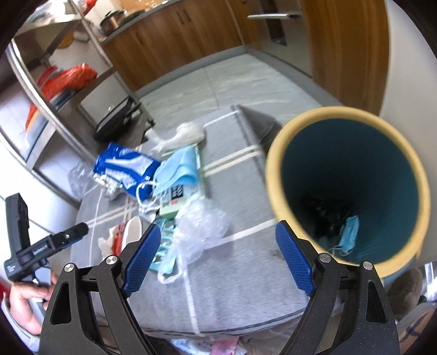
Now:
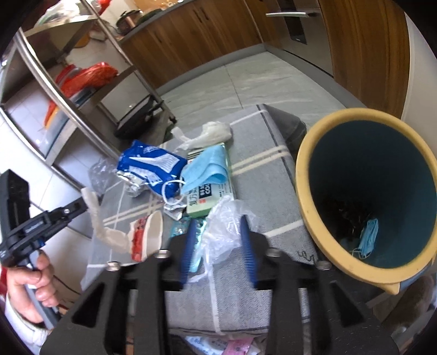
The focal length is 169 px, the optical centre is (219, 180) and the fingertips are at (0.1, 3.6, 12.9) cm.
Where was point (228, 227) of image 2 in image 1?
[196, 226]
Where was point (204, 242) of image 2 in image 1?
[176, 242]
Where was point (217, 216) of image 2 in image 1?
[185, 216]
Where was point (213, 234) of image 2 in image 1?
[184, 234]
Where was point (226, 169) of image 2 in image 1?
[198, 169]
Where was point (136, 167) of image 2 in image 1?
[112, 169]
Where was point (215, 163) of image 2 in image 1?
[185, 165]
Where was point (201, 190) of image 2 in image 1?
[173, 191]
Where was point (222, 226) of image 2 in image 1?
[191, 225]
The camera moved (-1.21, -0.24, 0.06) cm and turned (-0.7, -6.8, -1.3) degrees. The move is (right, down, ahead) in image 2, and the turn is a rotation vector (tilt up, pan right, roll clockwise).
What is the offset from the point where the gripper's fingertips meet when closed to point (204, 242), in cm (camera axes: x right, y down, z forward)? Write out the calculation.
Match in image 1: (176, 242)
Lens distortion: small
With the camera's turn undone = (176, 242) rotated by (0.7, 6.8, 1.3) degrees = (196, 238)
Disparity in x = 196 - 204 = -8 px, too small to triangulate
Estimated depth ≈ 18.4 cm
Right of the camera ≈ -1.6 cm
Down from the camera ≈ 7.2 cm
From the fingertips = (right, down, depth) - fingertips = (-1.6, 7.2, 18.4) - (0.1, 3.6, 12.9) = (-1.7, 3.6, 5.5) cm
Between the fingers? no
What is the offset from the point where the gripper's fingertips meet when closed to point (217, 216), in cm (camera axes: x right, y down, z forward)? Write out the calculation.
Match in image 1: (185, 216)
Lens distortion: too large to triangulate
Estimated depth ≈ 18.2 cm
Right of the camera ≈ -0.1 cm
Down from the camera ≈ 4.0 cm
From the fingertips = (right, down, depth) - fingertips = (-0.1, 4.0, 18.2) - (0.1, 3.6, 12.9) = (-0.2, 0.4, 5.3) cm
Between the fingers? no
